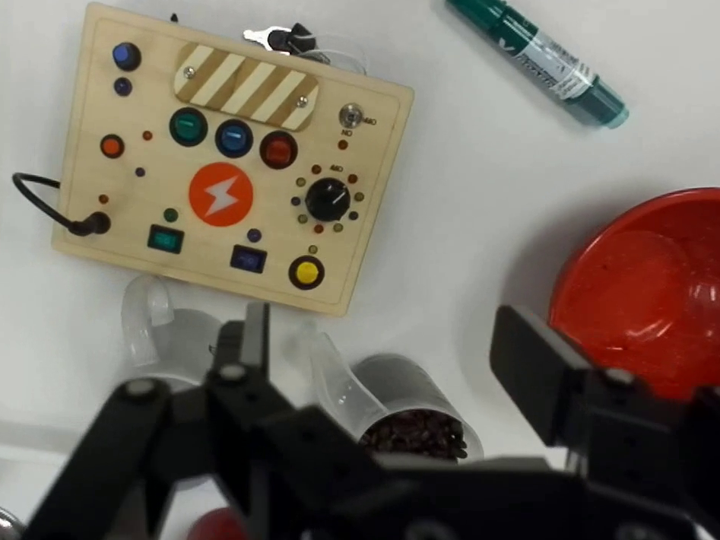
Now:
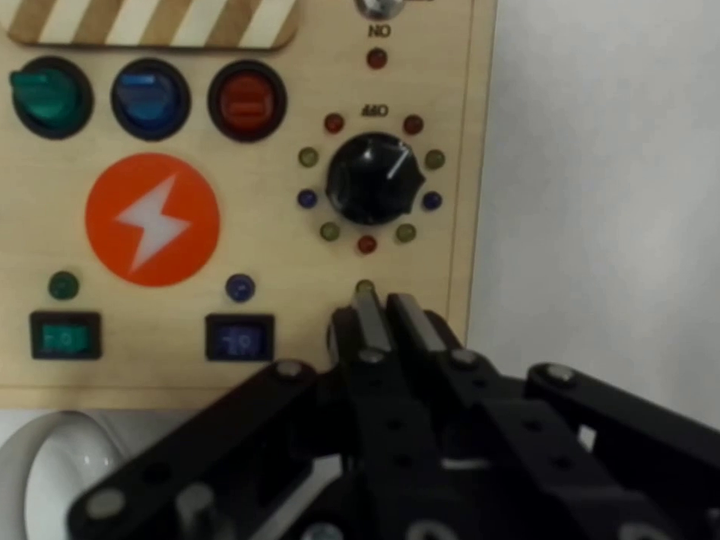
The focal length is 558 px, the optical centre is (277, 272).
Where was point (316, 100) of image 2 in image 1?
[311, 157]
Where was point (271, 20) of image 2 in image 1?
[298, 118]
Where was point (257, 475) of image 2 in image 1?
on the gripper
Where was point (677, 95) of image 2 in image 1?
[489, 189]
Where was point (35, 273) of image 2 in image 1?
[158, 206]
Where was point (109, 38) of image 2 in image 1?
[222, 108]
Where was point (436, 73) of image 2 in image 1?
[368, 158]
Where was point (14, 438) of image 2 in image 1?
[136, 281]
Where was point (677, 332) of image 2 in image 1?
[465, 307]
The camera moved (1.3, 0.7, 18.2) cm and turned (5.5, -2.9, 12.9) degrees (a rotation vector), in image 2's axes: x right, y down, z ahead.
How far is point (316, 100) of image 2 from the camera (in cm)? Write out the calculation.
Match in image 1: (311, 157)
Lens distortion: small
With the camera's turn undone = (311, 157) rotated by (-5.5, 2.9, -12.9) degrees = (318, 203)
Shift in y = 203 - 100 = 103 px
Pixels from centre = 203 - 272 = -69 px
Depth = (focal length * move down - pixels from centre * move ahead) / shift = (558 * 0.7 - (-69) * 18.2) / 103 = (390.6 - (-1255.8)) / 103 = 1646.4 / 103 = 16.0 cm
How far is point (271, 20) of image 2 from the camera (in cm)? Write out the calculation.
Match in image 1: (298, 118)
Lens distortion: small
With the camera's turn undone = (298, 118) rotated by (-5.5, 2.9, -12.9) degrees = (297, 170)
Shift in y = 170 - 20 = 150 px
Pixels from centre = 170 - 272 = -102 px
Depth = (focal length * move down - pixels from centre * move ahead) / shift = (558 * 0.7 - (-102) * 18.2) / 150 = (390.6 - (-1856.4)) / 150 = 2247 / 150 = 15.0 cm
